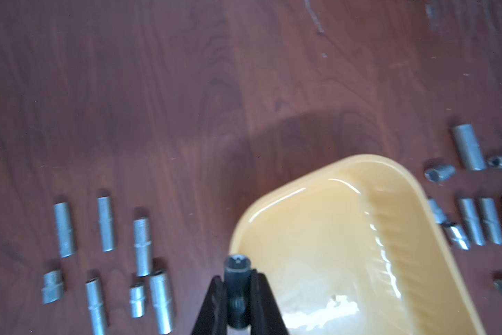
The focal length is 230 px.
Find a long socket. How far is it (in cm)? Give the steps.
Pixel: (466, 206)
Opposite edges: (464, 198), (478, 244)
Size in pixels = sqrt((478 - 464)**2 + (244 - 198)**2) = 48 px
Real size ~ 5.0 cm
Distance = focal length * real size / size in pixels = 230 * 5.0 / 48 = 24.0 cm
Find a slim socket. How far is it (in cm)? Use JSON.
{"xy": [142, 224], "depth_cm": 22.4}
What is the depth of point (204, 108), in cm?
25.0
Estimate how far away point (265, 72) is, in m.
0.260
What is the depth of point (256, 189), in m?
0.244
